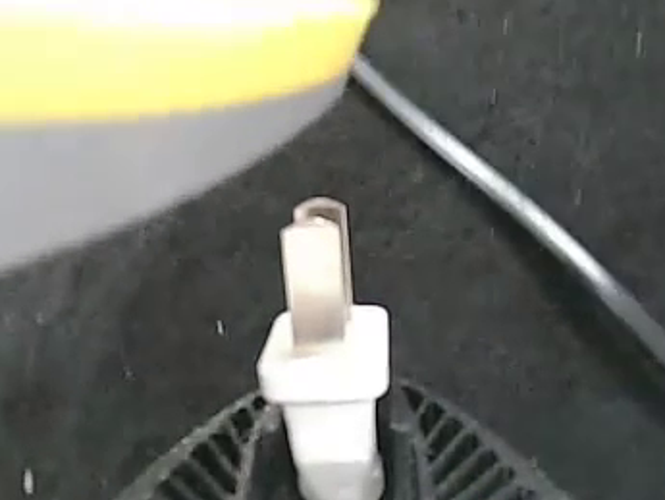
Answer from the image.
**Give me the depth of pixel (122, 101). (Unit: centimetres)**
It's roughly 6.7 centimetres from the lens.

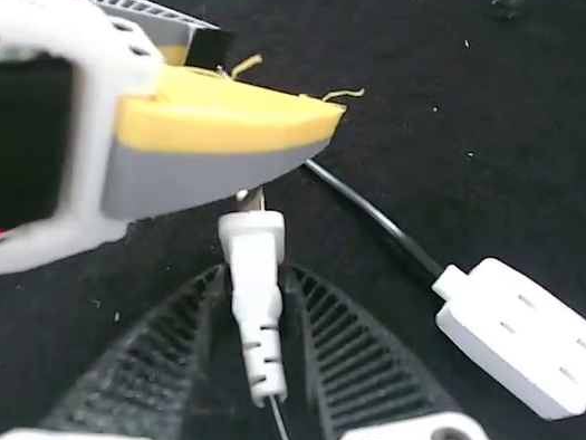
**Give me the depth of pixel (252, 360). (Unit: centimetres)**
It's roughly 11.2 centimetres from the lens.

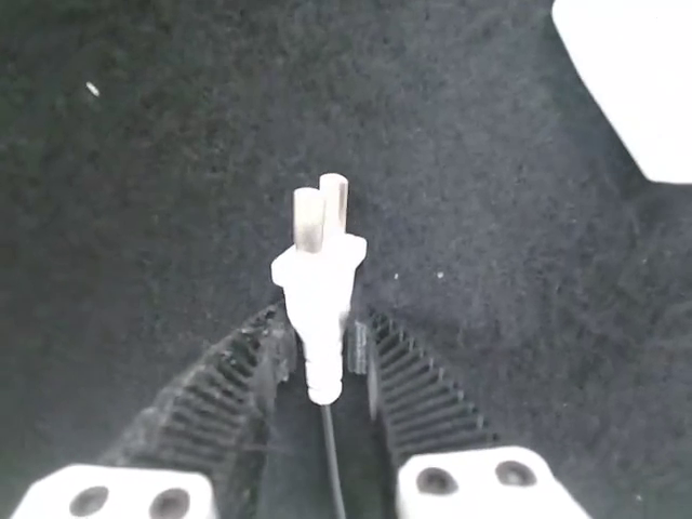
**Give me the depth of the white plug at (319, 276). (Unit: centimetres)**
It's roughly 10.9 centimetres from the lens.

